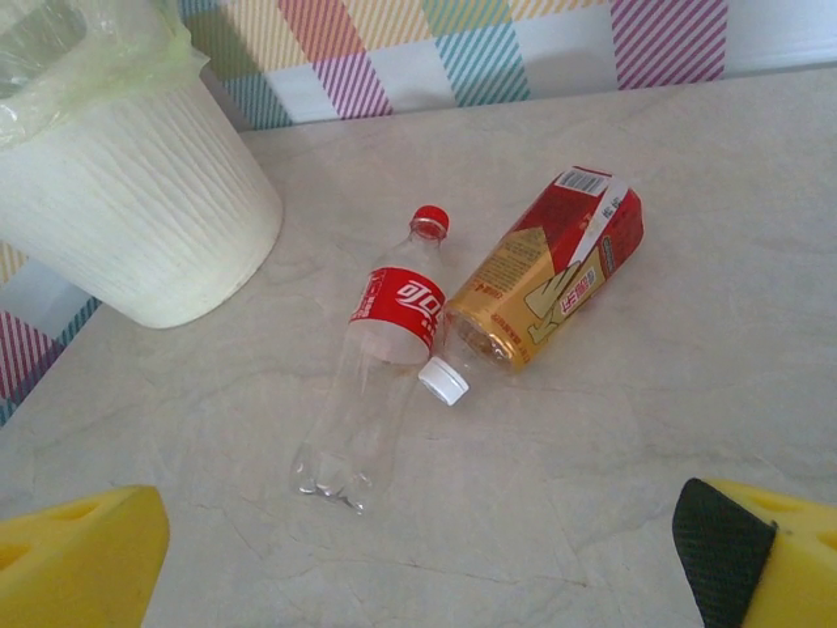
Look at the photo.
Of the two, the table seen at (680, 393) and the cream bin, the farther is the cream bin.
Measured end to end, the amber white-capped bottle is approximately 18.2 cm.
The breadth of the amber white-capped bottle is about 6.4 cm.
distance from the table to the amber white-capped bottle seen at (543, 281) is roughly 10.4 cm
